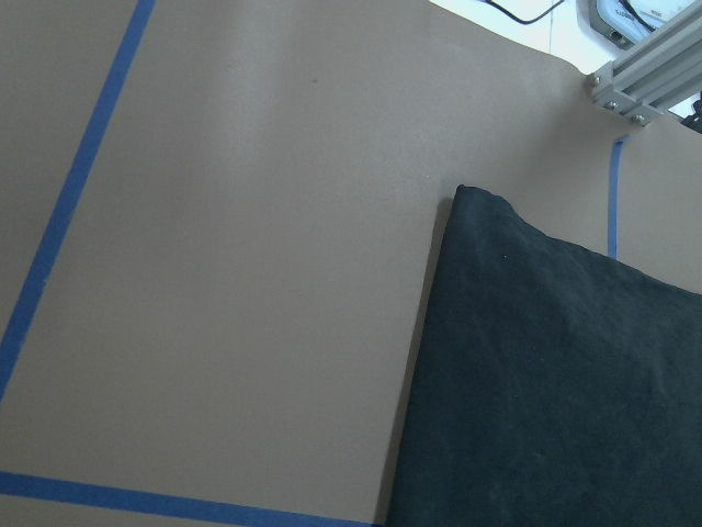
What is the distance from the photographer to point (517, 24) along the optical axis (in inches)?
24.47

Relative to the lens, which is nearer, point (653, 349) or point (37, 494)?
point (37, 494)

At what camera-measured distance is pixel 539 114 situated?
440 mm

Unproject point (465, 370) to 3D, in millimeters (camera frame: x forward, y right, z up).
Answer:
(344, 77, -70)

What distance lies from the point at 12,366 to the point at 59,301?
0.039 metres

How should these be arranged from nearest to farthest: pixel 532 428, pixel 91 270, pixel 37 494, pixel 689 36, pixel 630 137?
pixel 37 494 → pixel 91 270 → pixel 532 428 → pixel 689 36 → pixel 630 137

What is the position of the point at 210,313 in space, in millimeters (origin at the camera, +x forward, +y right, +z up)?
(300, -83, -28)

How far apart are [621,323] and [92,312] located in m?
0.379

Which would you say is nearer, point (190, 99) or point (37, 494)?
point (37, 494)

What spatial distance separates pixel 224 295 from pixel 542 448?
23.8cm

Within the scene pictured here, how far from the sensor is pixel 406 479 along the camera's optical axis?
310 mm

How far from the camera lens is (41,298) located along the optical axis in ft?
0.888

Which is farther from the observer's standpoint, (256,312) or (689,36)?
(689,36)

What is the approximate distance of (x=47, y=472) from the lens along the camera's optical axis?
0.829ft

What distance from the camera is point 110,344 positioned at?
27.7cm

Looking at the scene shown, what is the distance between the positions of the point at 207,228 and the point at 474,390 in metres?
0.203

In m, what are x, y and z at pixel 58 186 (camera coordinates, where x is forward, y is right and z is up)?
(0.288, -0.165, 0.045)

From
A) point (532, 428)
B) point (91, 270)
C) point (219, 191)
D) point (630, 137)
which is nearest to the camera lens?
point (91, 270)

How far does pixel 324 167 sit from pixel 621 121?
0.303 m

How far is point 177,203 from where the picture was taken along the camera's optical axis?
309mm

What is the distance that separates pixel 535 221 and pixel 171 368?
29.4cm

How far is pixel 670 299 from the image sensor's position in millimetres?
439

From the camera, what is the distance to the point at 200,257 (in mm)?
306
